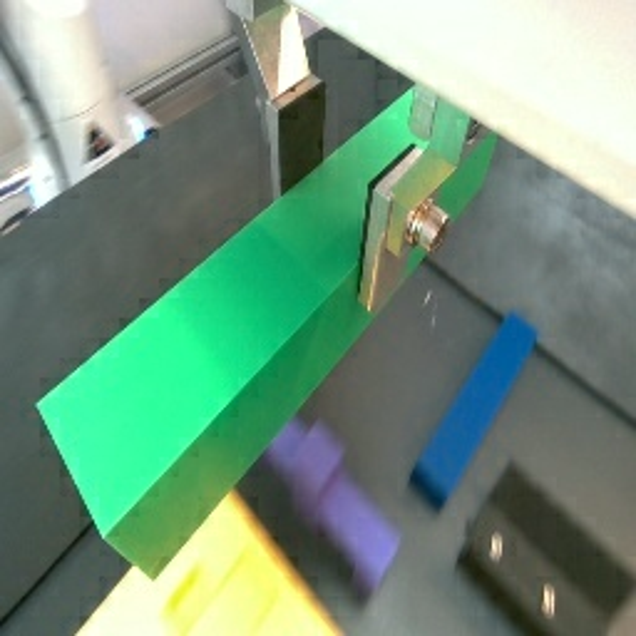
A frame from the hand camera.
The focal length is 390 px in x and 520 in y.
1. From where this photo was taken, how far away is the blue bar at [480, 411]? [m]
0.396 m.
2. In the actual world, the blue bar at [480, 411] is how far from the point at [55, 31]? [m]
0.521 m.
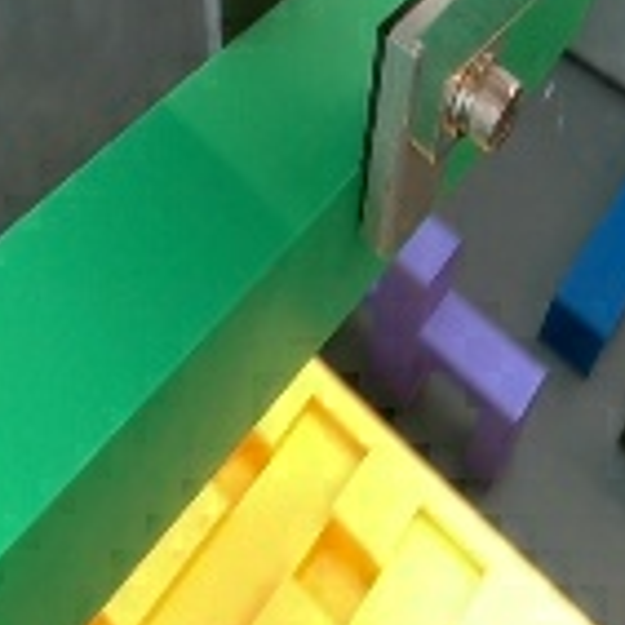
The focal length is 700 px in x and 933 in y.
3. From where this photo was taken, how far away is the point at [396, 498]? [m]
0.361 m.
4. In the actual world, the point at [485, 401] is how far from the point at [396, 498]? [m]
0.063 m.
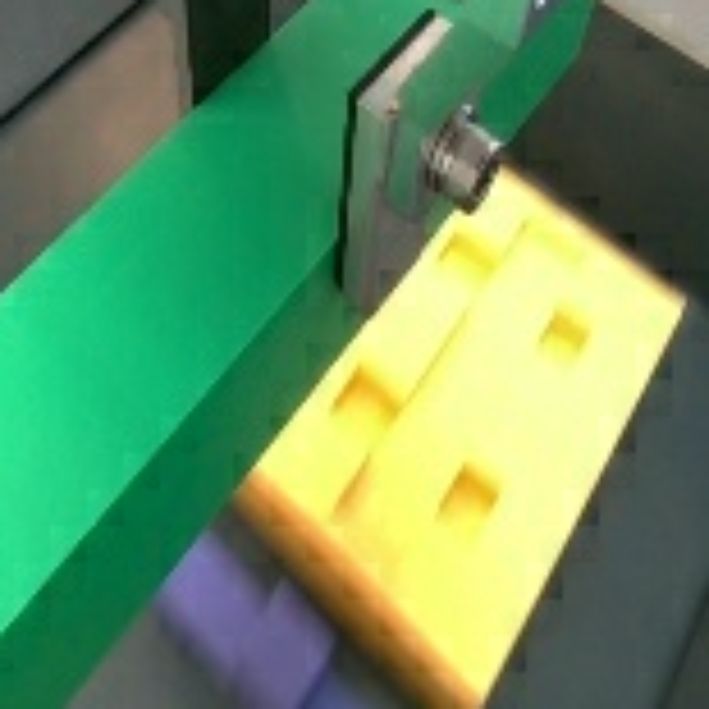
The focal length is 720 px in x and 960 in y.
5. From where this photo was taken, how far away is the orange-yellow board at [532, 400]? [m]
0.414 m.
6. In the actual world, the orange-yellow board at [532, 400] is how far from the point at [263, 290]? [m]
0.298 m.
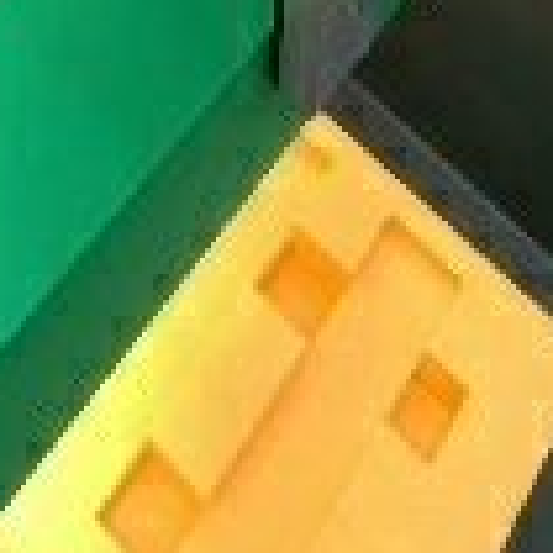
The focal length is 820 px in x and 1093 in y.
7. From where this photo was taken, how far away is the point at [360, 107]? [m]
0.485 m.
8. In the actual world, the point at [250, 144] is how far from the yellow slab at [318, 450]? [m]
0.241 m.
